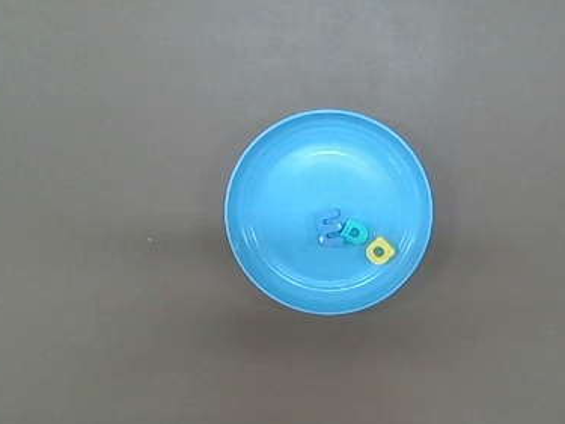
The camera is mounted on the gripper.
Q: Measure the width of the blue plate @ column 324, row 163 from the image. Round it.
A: roughly 20 cm
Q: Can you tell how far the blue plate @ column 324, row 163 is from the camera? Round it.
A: roughly 56 cm
